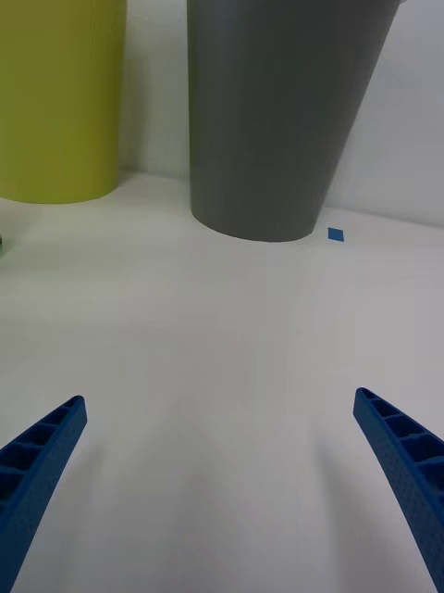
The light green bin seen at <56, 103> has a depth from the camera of 14.3in.
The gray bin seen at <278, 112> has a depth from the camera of 12.7in.
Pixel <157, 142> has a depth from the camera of 21.0in.
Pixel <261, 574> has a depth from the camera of 5.6in.
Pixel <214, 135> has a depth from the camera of 14.1in.
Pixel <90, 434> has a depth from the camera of 7.2in.
